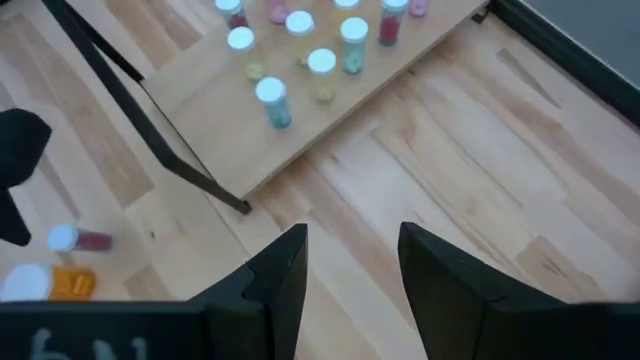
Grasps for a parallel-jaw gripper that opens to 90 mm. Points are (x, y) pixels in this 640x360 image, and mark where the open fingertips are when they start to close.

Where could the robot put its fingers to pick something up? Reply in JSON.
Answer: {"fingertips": [[228, 65], [269, 49]]}

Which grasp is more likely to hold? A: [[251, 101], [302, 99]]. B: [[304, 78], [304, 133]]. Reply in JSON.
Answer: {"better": "A", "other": "slips"}

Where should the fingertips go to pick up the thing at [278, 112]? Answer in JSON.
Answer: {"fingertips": [[254, 114], [298, 98]]}

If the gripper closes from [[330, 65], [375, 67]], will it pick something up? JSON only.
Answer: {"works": false, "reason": "slips"}

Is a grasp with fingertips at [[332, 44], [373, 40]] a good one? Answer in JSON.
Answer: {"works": true}

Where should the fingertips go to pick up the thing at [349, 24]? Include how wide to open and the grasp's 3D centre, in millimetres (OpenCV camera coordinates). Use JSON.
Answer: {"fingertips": [[331, 48], [375, 49]], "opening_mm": 47, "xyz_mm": [30, -140, 347]}

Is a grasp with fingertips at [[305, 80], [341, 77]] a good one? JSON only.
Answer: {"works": true}

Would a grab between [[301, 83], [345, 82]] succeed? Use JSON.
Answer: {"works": true}

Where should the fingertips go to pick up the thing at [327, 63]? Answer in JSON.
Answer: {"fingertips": [[301, 81], [346, 77]]}

